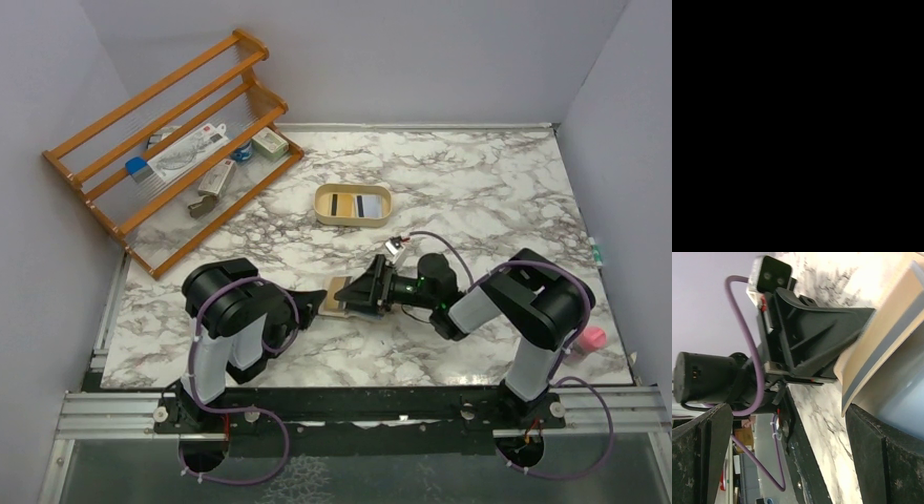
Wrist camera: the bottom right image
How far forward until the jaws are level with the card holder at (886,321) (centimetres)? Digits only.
2.9
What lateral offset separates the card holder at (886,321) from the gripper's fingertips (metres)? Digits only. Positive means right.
0.058
